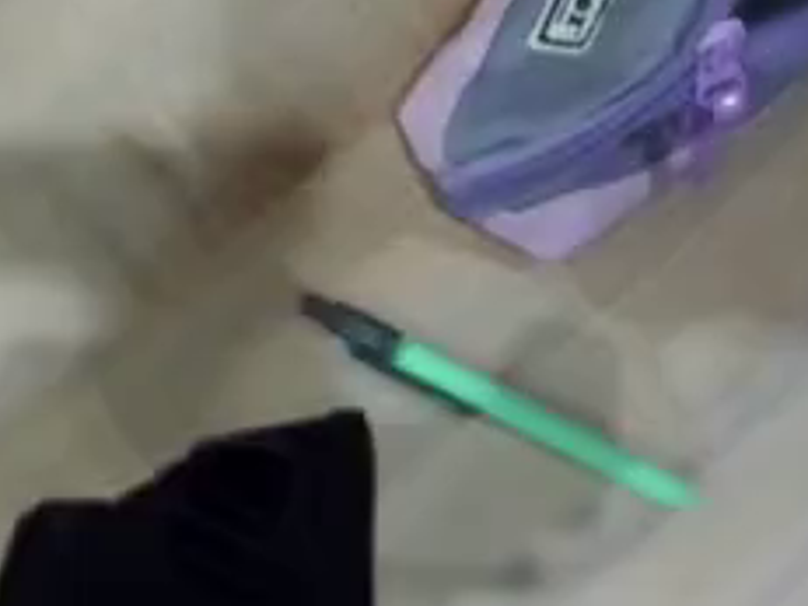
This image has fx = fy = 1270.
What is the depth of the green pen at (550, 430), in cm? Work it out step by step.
Real span ~ 14.3 cm
Opposite edges: (301, 305), (695, 503)
Apparent span = sqrt((695 - 301)**2 + (503 - 305)**2) = 441 px
Distance from the camera = focal length * real span / apparent span = 1270 * 14.3 / 441 = 41.2 cm
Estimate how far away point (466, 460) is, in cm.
39.8
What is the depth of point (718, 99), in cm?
30.8
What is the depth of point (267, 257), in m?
0.38
